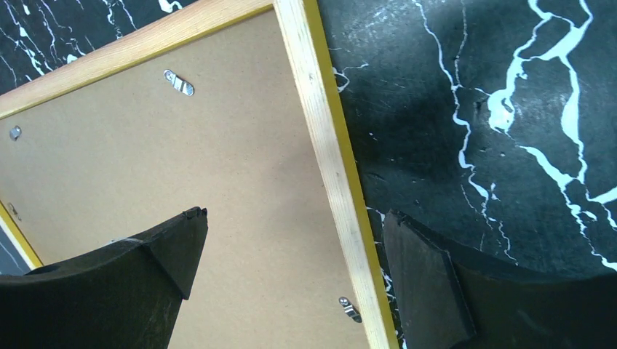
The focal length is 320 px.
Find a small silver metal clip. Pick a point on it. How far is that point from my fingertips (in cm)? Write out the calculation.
Where the fingertips would meet: at (292, 215), depth ≈ 14.9 cm
Small silver metal clip: at (182, 86), depth ≈ 20.5 cm
Forward = object depth - fingertip depth = 20.5 - 14.9 = 5.6 cm
Right of the fingertips ≈ -7.4 cm
Down from the fingertips ≈ -7.7 cm
Distance = √(forward² + right² + down²) = √(5.6² + (-7.4)² + (-7.7)²) = 12.1 cm
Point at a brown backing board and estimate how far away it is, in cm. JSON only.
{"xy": [132, 152], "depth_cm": 24.9}
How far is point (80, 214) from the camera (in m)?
0.315
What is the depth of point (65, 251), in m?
0.359
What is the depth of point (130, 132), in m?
0.241
